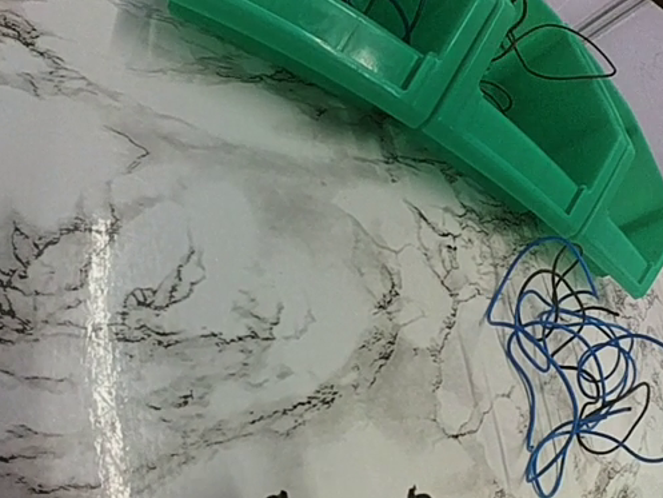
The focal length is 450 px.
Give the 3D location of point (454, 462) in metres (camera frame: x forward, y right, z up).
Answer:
(0.150, 0.045, -0.079)

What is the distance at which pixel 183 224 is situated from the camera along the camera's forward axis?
0.422 ft

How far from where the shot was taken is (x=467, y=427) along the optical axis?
16.1 centimetres

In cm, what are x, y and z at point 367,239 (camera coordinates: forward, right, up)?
(17.2, 1.4, 0.4)

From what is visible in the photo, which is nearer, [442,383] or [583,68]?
[442,383]

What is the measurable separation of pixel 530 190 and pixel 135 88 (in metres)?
0.179

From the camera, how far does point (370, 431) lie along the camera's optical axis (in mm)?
135

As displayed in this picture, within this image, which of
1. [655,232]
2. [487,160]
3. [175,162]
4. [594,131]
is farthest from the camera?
[655,232]

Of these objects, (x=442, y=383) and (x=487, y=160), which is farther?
(x=487, y=160)

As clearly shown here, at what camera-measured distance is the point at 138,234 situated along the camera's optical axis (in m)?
0.119

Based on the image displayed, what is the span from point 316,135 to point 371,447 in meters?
0.121

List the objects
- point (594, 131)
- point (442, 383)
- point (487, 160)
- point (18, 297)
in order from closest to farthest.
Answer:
point (18, 297) < point (442, 383) < point (487, 160) < point (594, 131)

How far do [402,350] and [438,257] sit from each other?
0.173ft

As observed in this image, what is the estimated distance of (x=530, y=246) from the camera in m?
0.253

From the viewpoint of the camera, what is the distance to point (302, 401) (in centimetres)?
12.7

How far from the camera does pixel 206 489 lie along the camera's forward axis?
0.327ft

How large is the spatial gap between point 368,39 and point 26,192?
0.126 metres

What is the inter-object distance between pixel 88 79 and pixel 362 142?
0.381ft

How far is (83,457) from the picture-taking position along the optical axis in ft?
0.283

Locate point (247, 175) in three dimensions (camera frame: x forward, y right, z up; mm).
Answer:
(151, -29, 25)

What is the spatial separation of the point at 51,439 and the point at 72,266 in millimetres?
44

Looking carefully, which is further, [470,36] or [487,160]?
[487,160]

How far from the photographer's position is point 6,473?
74mm
